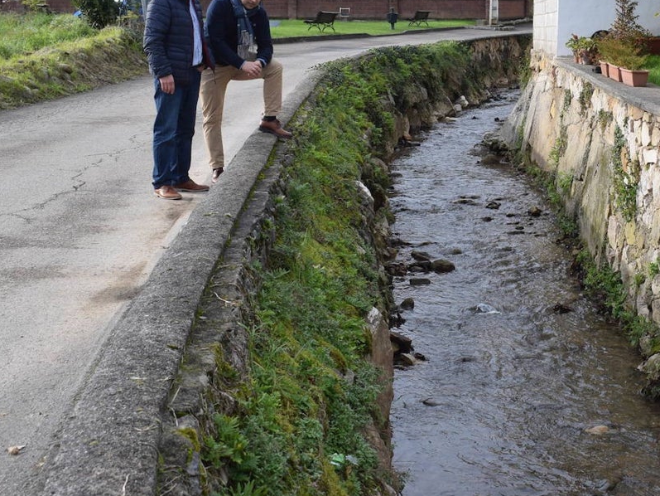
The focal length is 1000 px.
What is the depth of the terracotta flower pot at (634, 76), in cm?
1208.6
